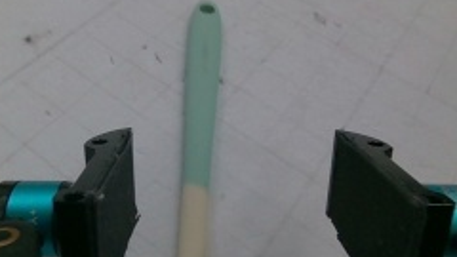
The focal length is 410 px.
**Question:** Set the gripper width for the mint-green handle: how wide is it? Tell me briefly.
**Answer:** To grasp the mint-green handle, the gripper must open about 0.013 m.

